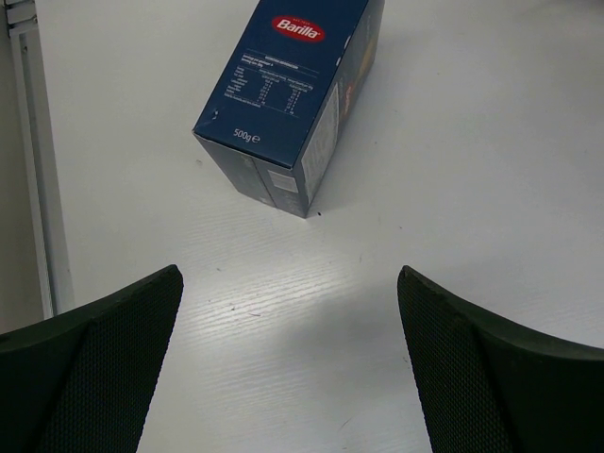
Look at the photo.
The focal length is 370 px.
Distance of the spot at 248,251 from the lens in m? Use a full sentence.
=> In camera coordinates, the spot at 248,251 has a depth of 0.372 metres.
Which one is farther, camera-wise: the spot at 358,113 or the spot at 308,421? Use a full sentence.
=> Seen from the camera, of the spot at 358,113 and the spot at 308,421 the further one is the spot at 358,113.
distance camera the spot at 353,260
Give it in m. Use a full sentence.
=> The estimated depth of the spot at 353,260 from the camera is 0.364 metres.
